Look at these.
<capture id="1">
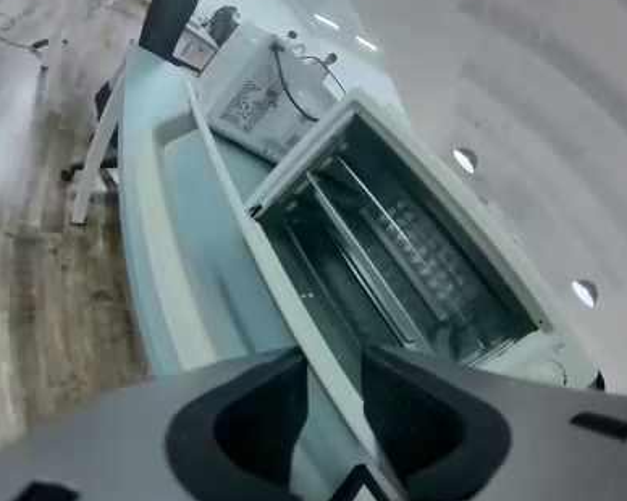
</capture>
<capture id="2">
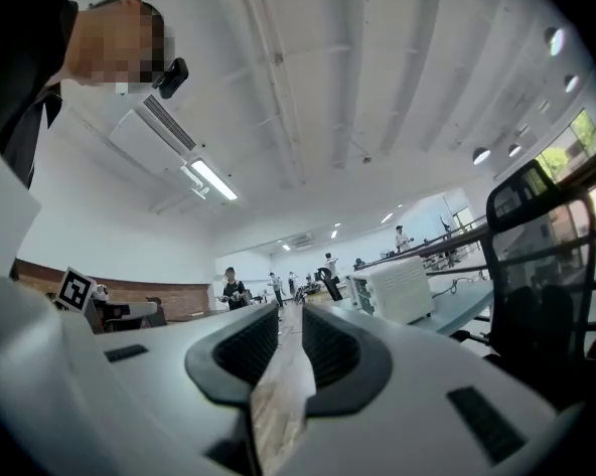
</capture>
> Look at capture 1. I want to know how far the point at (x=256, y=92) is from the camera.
45 centimeters.
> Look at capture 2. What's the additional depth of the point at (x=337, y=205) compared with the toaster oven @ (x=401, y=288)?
308 centimeters.
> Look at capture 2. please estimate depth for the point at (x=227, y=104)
155 centimeters.
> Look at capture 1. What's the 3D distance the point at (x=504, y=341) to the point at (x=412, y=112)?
506 centimeters.
